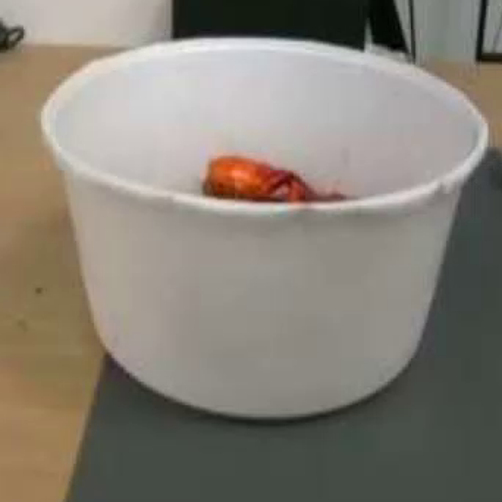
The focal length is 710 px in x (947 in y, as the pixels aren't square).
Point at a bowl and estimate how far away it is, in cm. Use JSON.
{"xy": [259, 229], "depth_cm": 28.5}
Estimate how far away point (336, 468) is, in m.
0.32
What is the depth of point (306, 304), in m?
0.30
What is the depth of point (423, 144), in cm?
41.2
